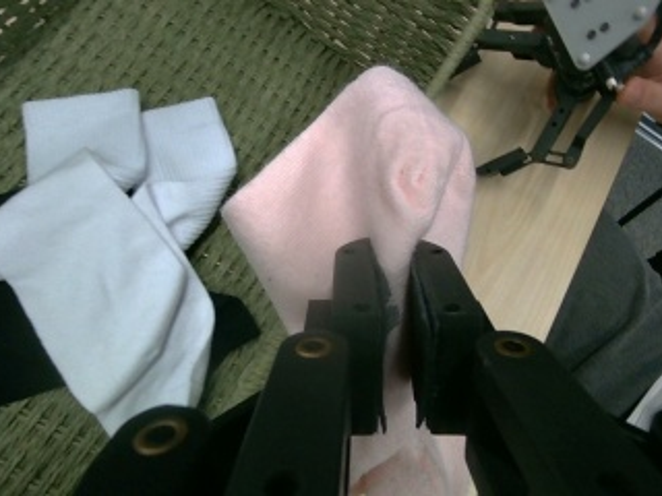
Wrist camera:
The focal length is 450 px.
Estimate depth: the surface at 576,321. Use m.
Estimated at 0.43m.
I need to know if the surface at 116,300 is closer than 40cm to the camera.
Yes
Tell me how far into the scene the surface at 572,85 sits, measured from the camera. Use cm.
Somewhere near 30cm.
